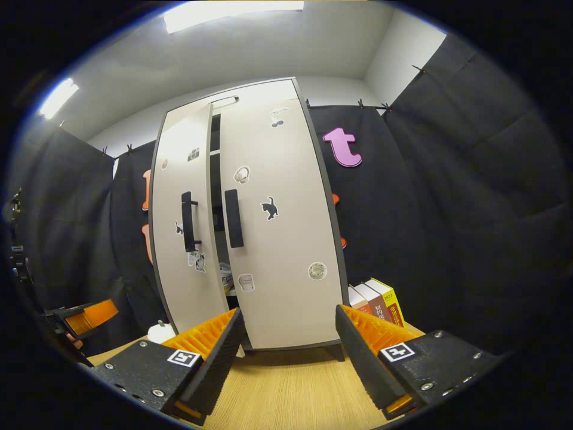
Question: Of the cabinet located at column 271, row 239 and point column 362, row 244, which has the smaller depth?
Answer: cabinet located at column 271, row 239

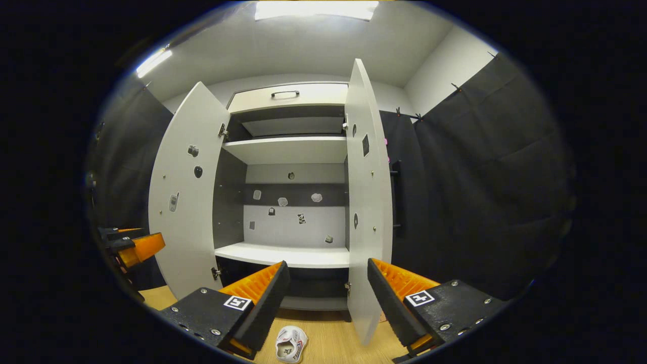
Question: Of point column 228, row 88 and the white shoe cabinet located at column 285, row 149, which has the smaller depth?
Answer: white shoe cabinet located at column 285, row 149

